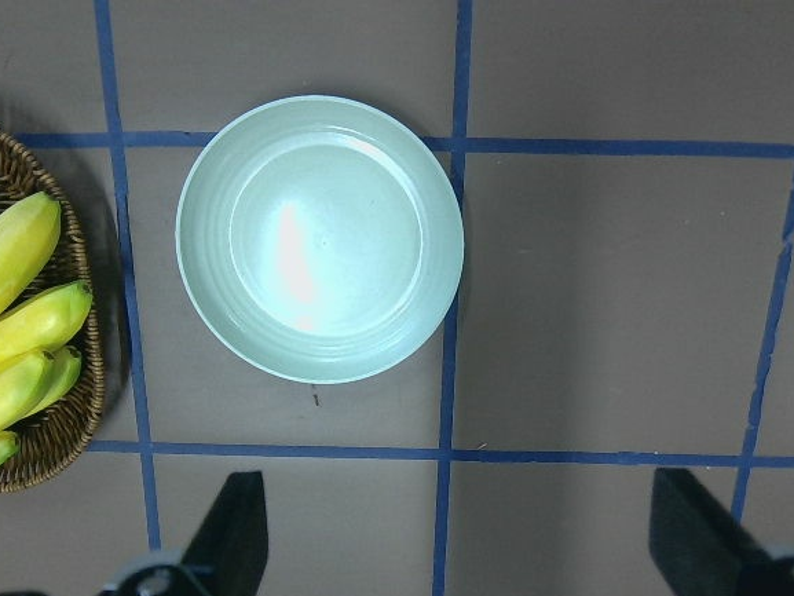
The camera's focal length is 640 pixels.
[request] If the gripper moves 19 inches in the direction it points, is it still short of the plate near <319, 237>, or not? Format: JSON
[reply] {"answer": false}
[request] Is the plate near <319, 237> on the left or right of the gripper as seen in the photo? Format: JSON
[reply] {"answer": "left"}
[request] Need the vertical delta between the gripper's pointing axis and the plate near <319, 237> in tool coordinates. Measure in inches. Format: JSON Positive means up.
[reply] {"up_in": 1.6}
